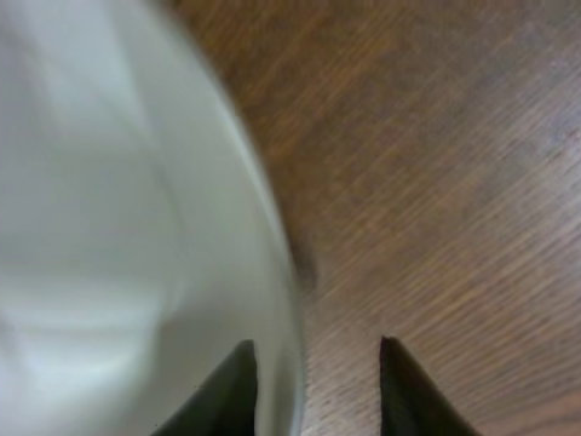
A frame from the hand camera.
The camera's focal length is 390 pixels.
The estimated depth of the bowl at 107,242 from the camera is 4.8 inches.
The picture puts pixel 329,231 at a depth of 4.4 inches.
In camera coordinates, pixel 385,315 has a depth of 4.7 inches.
Pixel 568,181 lies at roughly 3.7 inches from the camera.
The picture puts pixel 228,165 at a depth of 4.2 inches.
The straight-line distance between the bowl at 107,242 and pixel 180,202 is 1.1 inches.
Between pixel 323,327 and pixel 98,27, the one that comes first in depth is pixel 98,27.
